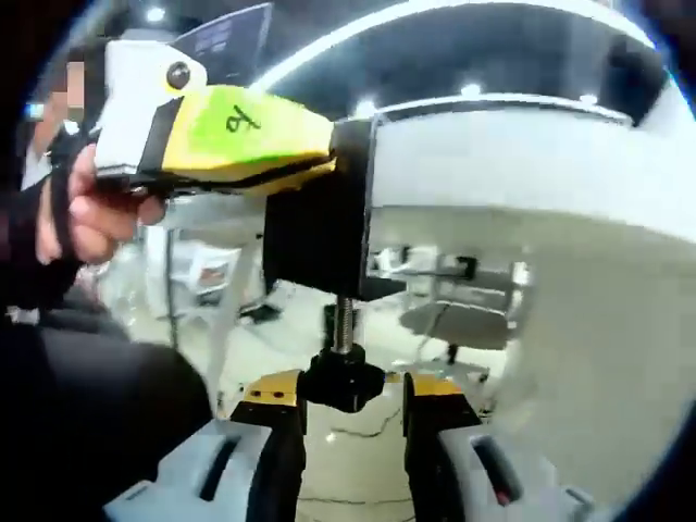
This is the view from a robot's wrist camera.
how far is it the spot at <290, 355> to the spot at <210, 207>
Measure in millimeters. 1287
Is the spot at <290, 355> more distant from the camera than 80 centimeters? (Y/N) Y.
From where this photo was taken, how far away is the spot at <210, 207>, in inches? 5.6
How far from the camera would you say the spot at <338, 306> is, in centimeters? 9.3
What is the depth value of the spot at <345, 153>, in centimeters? 6.0
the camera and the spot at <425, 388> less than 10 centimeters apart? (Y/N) Y.
